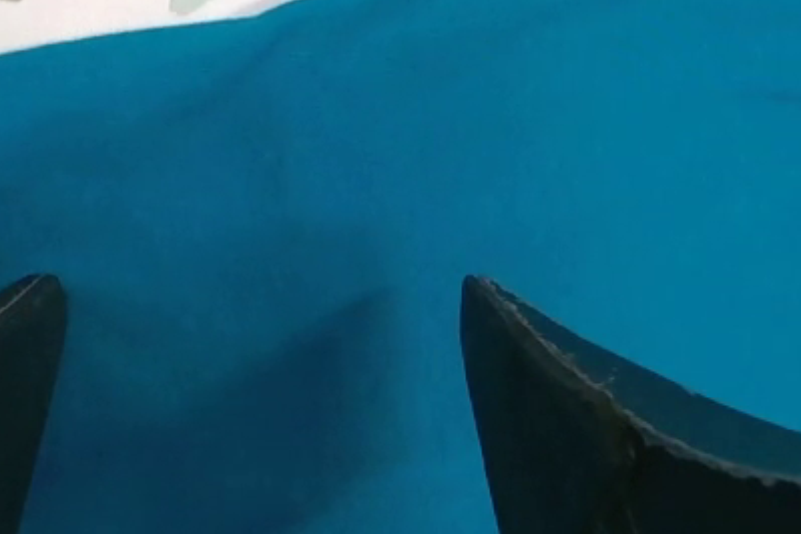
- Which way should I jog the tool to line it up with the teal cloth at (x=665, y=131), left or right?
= right
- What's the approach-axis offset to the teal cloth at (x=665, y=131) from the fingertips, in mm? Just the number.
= 54
